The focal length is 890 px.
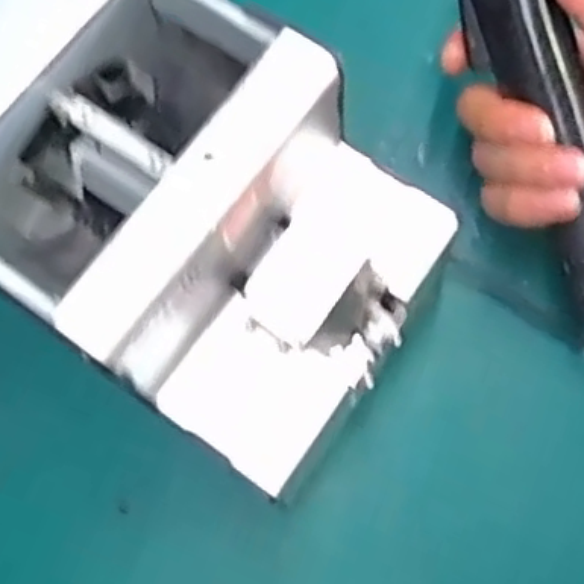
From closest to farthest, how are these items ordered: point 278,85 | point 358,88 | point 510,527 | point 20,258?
point 278,85 < point 20,258 < point 510,527 < point 358,88

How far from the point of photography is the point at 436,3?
51.5 centimetres

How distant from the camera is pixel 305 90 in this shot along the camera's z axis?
0.957ft

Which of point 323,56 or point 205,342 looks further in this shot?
point 205,342

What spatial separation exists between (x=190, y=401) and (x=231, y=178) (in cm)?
8.7

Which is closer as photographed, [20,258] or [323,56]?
[323,56]

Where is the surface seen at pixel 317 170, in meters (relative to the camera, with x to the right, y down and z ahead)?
(0.010, -0.046, 0.334)

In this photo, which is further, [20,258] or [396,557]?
[396,557]

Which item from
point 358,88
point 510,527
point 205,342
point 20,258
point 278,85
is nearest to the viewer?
point 278,85

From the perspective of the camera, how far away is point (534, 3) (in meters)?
0.356

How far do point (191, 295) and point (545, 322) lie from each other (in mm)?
169

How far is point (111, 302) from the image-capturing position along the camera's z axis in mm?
274

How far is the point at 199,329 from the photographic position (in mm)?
332

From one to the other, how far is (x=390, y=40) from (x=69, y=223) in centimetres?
24.0

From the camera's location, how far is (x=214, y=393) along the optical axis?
0.329 meters

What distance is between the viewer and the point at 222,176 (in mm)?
283

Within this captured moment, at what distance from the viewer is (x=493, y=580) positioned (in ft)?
1.448

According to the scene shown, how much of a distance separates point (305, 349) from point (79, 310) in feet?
0.304

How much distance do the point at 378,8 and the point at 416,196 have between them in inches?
8.78

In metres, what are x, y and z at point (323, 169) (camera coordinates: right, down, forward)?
(0.012, -0.047, 0.335)

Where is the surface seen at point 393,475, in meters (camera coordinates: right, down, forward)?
(0.050, 0.088, 0.453)

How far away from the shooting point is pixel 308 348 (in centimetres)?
33.3

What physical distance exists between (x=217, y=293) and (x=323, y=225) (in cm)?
4.7
